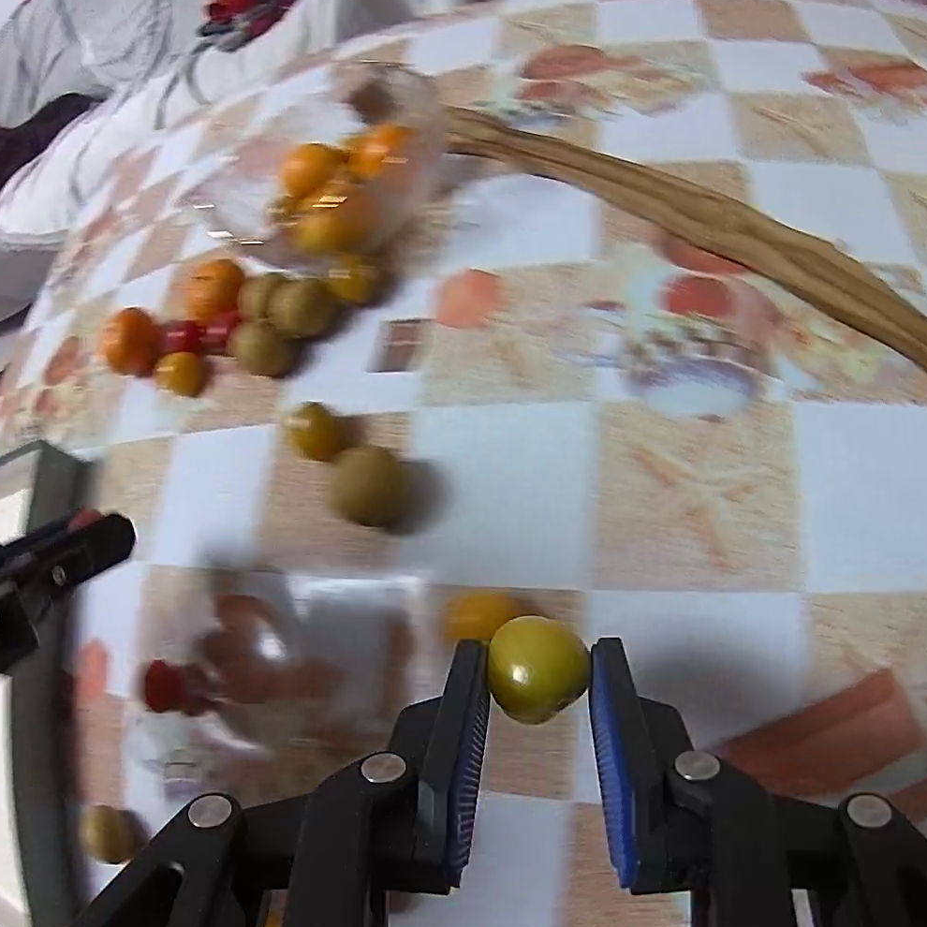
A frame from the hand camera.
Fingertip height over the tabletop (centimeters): 4.0
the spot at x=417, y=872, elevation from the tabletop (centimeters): 10.5
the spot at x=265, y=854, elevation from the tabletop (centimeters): 11.1
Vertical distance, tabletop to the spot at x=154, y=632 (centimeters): 0.0
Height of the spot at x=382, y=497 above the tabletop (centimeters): 1.6
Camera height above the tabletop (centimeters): 17.1
